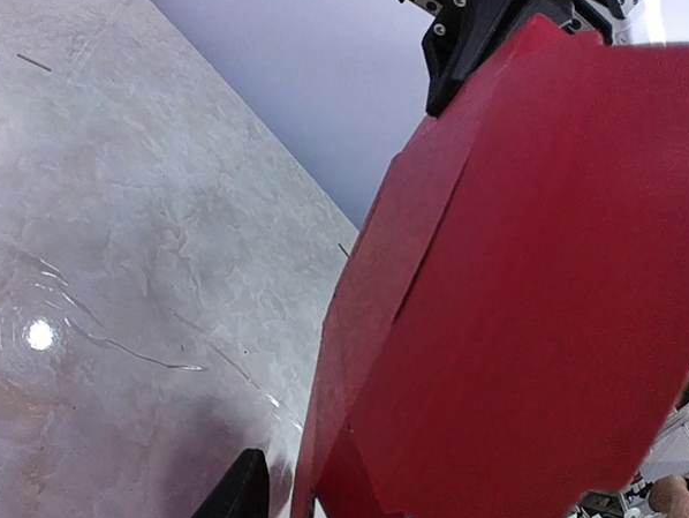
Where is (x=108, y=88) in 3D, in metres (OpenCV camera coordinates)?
(-0.221, -0.161, 0.315)

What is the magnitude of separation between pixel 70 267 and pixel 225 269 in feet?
0.44

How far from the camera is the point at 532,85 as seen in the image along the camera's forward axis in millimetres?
66

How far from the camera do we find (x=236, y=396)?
9.44 inches

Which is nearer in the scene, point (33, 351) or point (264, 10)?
point (33, 351)

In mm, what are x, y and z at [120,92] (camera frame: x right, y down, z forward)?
(-214, -160, 327)

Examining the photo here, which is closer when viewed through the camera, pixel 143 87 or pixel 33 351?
pixel 33 351

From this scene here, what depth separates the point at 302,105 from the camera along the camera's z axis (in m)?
0.66

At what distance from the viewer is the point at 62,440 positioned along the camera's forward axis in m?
0.13

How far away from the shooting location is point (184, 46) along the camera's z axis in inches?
21.45

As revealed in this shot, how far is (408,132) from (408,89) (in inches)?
2.87

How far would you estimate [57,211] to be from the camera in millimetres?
200

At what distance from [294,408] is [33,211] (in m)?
0.21

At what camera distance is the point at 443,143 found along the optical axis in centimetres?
11.9

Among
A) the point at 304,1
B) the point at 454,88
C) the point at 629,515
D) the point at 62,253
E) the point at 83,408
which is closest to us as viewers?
the point at 454,88

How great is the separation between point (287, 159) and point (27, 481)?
1.774 ft

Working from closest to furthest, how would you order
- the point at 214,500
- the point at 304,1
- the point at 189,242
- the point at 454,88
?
the point at 214,500, the point at 454,88, the point at 189,242, the point at 304,1

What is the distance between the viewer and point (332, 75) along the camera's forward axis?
63.9cm

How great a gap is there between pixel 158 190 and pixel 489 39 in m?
0.26

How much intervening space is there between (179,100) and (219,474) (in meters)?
0.39

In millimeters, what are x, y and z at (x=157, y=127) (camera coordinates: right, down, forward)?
(-179, -126, 348)

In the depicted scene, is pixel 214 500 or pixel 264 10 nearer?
pixel 214 500

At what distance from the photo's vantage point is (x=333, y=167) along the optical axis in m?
0.70
